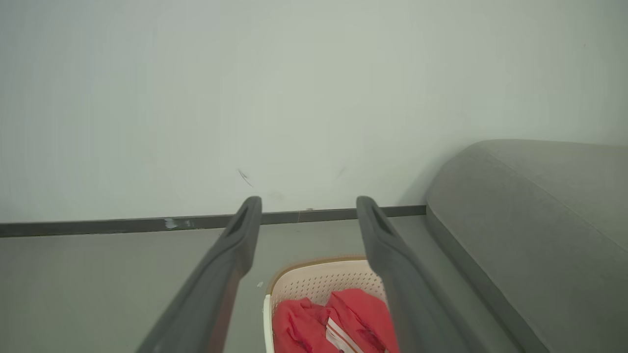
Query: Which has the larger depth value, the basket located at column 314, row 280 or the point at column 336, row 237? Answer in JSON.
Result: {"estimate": "point at column 336, row 237"}
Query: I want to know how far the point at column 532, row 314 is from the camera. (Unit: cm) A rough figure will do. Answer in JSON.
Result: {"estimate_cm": 44}
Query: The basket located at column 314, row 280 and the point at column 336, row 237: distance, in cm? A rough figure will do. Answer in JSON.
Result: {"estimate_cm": 26}
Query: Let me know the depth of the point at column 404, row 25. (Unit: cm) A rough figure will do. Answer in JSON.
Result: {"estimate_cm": 47}
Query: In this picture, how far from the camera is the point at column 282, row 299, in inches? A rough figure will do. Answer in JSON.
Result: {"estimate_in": 17}
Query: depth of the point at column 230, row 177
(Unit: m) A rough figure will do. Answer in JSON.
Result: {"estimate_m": 0.59}
